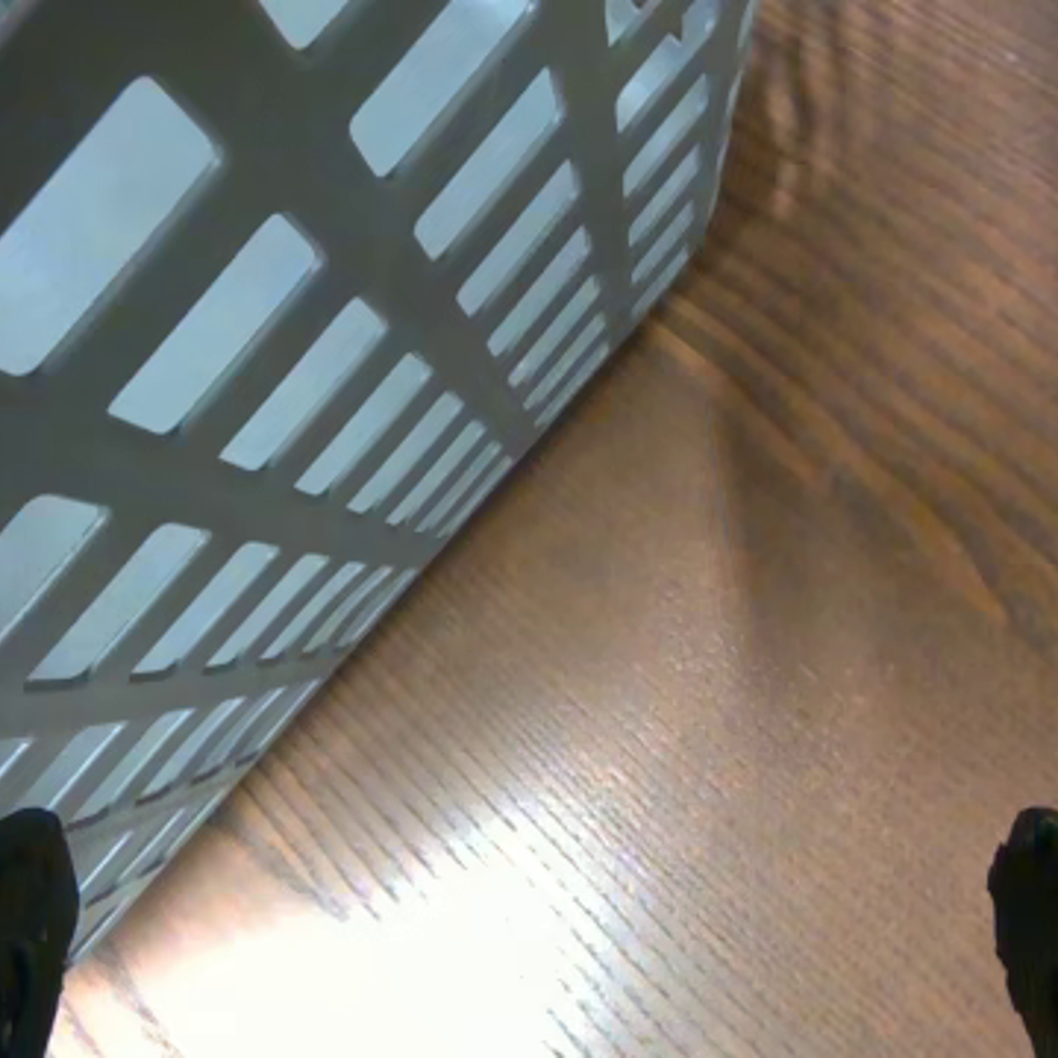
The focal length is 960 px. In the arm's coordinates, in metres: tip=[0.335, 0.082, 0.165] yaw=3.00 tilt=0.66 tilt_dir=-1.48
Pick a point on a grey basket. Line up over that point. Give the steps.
Grey basket: at (110, 298)
Going straight down, the gripper lands at: (632, 767)
Offset right in the image ≈ -0.030 m
Offset up in the image ≈ 0.050 m
Image right, in the arm's axes = (cos(yaw), sin(yaw)) = (cos(3.00), sin(3.00)) = (-0.990, 0.141)
Image up, in the arm's axes = (-sin(yaw), cos(yaw)) = (-0.141, -0.990)
Move = offset right × image right + offset up × image up = -0.030 × (-0.990, 0.141) + 0.050 × (-0.141, -0.990) = (0.023, -0.054) m
New position = tip + move = (0.335, 0.082) + (0.023, -0.054) = (0.358, 0.028) m
Distance to move = √(0.023² + (-0.054)²) = 0.059 m
Lined up already (within 0.02 m)? 0.059 ≥ 0.02, so no
